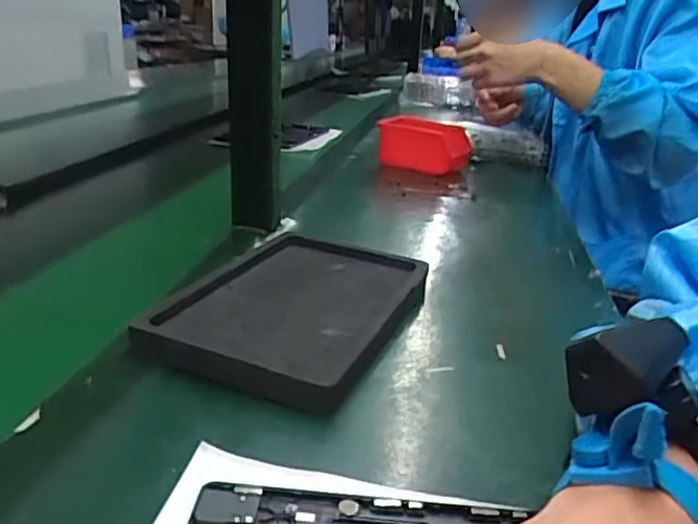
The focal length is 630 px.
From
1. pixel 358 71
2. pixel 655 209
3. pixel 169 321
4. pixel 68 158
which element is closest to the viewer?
pixel 169 321

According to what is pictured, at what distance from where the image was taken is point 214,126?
1185mm

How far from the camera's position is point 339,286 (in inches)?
21.62

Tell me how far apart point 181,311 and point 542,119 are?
844 millimetres

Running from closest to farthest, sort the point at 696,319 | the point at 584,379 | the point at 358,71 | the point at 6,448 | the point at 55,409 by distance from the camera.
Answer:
the point at 584,379 < the point at 696,319 < the point at 6,448 < the point at 55,409 < the point at 358,71

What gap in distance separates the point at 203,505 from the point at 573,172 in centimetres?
86.1

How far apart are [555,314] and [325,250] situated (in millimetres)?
223

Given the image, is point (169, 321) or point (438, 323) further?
point (438, 323)

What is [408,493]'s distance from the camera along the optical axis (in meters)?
0.331

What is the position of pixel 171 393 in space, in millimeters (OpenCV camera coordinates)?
(-112, 83, 397)

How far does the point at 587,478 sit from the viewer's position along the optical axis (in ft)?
0.816

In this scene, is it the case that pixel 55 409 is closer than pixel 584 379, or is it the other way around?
pixel 584 379

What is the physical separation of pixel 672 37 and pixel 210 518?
79.1 cm

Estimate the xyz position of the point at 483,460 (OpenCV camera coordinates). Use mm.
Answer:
(78, 114, 361)

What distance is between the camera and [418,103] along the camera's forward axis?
1577 millimetres

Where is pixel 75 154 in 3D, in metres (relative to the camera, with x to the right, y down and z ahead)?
(-0.600, -0.236, 1.379)

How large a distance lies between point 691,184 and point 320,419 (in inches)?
27.88

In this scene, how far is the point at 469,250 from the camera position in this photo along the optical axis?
0.693 meters

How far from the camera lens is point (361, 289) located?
0.543m

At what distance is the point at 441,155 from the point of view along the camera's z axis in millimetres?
1014

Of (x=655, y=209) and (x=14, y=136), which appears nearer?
(x=655, y=209)

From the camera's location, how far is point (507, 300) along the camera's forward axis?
568mm

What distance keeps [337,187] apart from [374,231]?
0.149 meters
